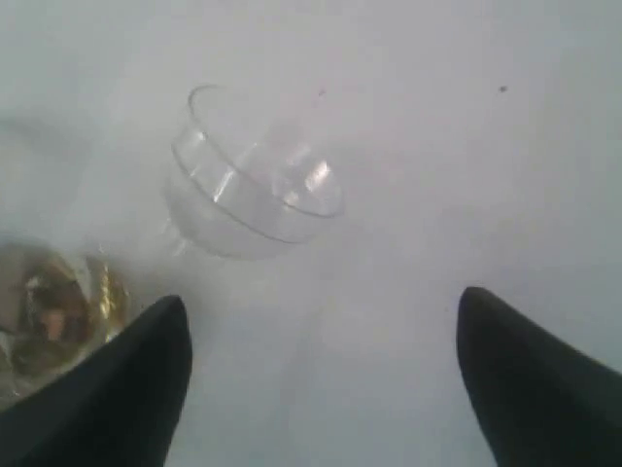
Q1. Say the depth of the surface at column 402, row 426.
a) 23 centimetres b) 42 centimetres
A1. a) 23 centimetres

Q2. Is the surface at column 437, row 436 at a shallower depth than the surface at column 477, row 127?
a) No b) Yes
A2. b) Yes

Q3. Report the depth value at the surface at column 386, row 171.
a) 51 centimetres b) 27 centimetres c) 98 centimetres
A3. b) 27 centimetres

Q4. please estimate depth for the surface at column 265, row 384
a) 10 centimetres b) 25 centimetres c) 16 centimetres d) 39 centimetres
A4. b) 25 centimetres

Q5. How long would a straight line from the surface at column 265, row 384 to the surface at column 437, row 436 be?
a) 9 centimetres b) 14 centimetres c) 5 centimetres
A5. a) 9 centimetres

